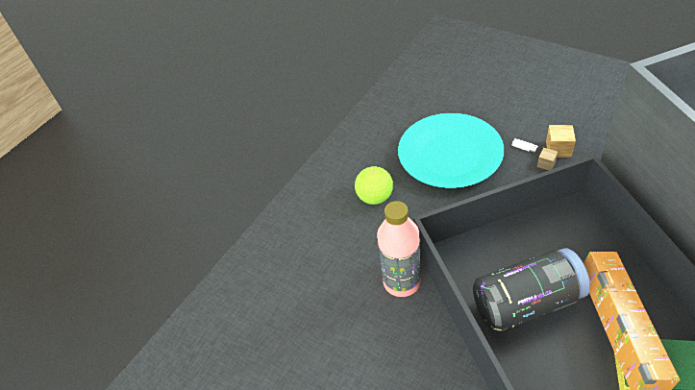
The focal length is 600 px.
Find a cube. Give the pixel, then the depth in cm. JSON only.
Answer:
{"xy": [561, 140], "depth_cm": 99.2}

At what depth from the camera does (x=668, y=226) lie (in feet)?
2.797

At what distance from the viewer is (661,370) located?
681 mm

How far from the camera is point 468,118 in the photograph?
1080 millimetres

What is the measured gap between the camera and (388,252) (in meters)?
0.799

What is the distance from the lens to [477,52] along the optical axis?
1.230 m

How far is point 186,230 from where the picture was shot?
200.4 cm

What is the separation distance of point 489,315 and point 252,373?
0.333 m

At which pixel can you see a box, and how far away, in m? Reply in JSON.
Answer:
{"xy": [629, 328], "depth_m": 0.722}

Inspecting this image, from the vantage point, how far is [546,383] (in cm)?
76.6

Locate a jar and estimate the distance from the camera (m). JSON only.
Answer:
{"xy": [531, 288], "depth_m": 0.776}

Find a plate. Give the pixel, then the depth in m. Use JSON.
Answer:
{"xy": [451, 150], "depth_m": 1.054}

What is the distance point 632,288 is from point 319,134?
157.7 centimetres

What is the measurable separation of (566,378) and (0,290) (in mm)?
1813

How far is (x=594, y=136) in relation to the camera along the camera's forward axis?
1.041 metres

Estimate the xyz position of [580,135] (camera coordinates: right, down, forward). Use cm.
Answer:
(40.6, -10.3, 104.6)

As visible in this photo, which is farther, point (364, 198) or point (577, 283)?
point (364, 198)

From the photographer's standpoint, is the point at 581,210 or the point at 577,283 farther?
the point at 581,210

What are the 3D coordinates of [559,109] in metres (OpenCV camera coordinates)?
(0.387, -0.155, 1.094)

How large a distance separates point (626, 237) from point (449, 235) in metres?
0.261
